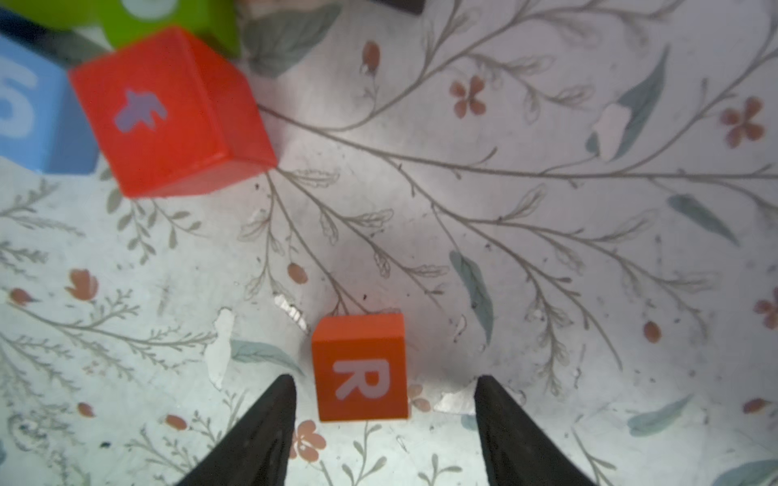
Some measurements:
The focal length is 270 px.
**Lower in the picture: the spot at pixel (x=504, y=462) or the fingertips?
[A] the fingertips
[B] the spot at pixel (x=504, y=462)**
[B]

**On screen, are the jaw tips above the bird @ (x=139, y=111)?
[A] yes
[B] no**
[B]

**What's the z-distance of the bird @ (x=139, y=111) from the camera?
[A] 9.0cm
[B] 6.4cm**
[B]

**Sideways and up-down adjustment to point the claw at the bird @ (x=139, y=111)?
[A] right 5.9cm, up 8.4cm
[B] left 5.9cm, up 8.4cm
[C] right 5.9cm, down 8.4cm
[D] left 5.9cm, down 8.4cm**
[B]

